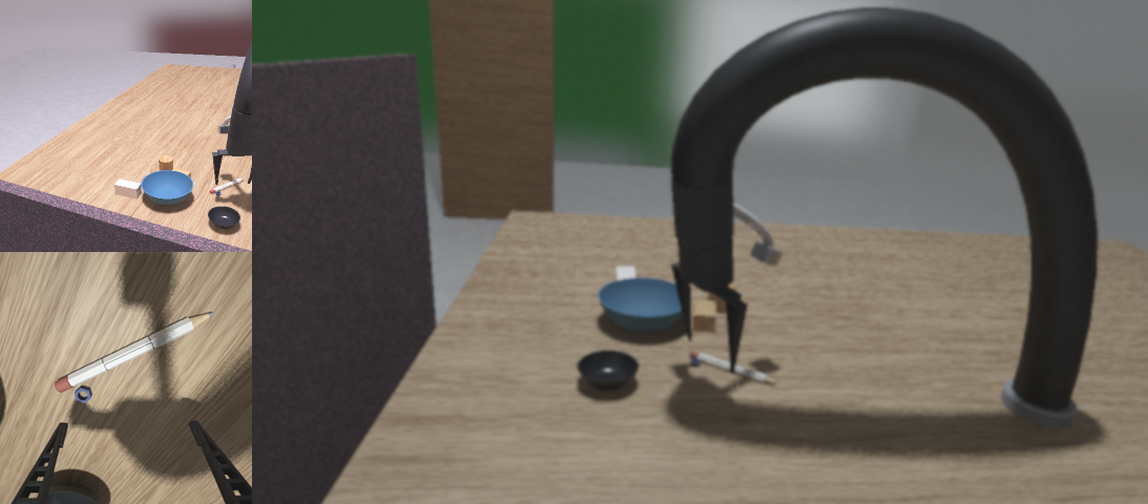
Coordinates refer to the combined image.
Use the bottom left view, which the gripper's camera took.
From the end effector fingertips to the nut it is 53 millimetres.
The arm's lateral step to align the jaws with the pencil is 3 millimetres right.
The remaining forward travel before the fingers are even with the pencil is 35 millimetres.
